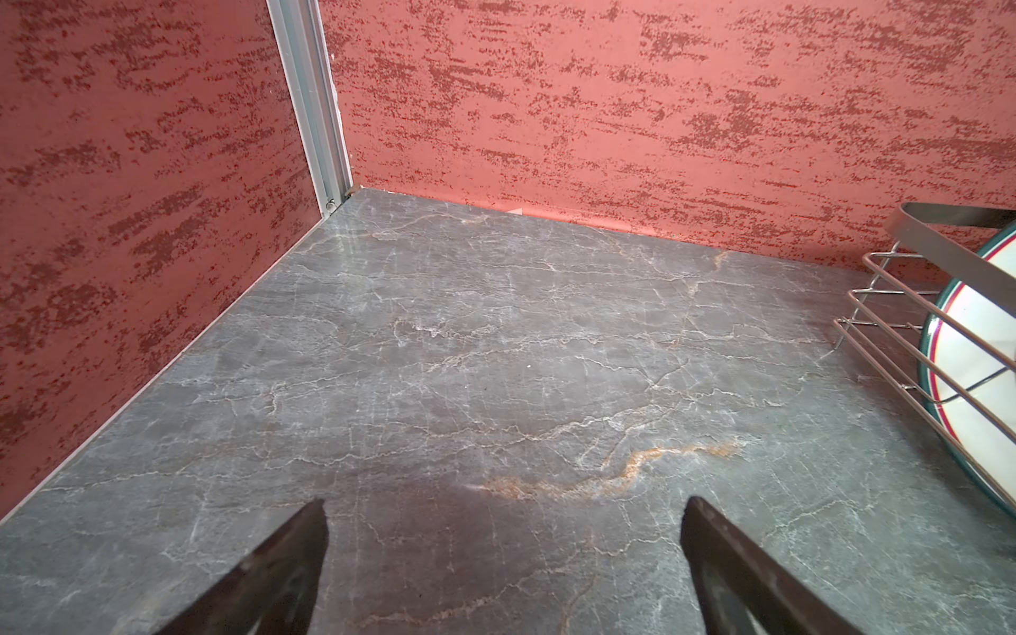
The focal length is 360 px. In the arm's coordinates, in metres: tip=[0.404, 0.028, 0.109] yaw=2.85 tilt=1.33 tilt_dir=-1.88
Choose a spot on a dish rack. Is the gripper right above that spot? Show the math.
Dish rack: at (918, 243)
Going straight down, the gripper lands at: (482, 618)
Gap right in the image ≈ 0.259 m
Gap up in the image ≈ 0.154 m
Image right, in the arm's axes = (cos(yaw), sin(yaw)) = (cos(2.85), sin(2.85)) = (-0.958, 0.287)
Image up, in the arm's axes = (-sin(yaw), cos(yaw)) = (-0.287, -0.958)
Move = gap right × image right + gap up × image up = 0.259 × (-0.958, 0.287) + 0.154 × (-0.287, -0.958) = (-0.292, -0.073) m
New position = tip + move = (0.404, 0.028) + (-0.292, -0.073) = (0.112, -0.045) m
Length of the move = √((-0.292)² + (-0.073)²) = 0.301 m
Lined up (within 0.02 m)? 0.301 ≥ 0.02, so no
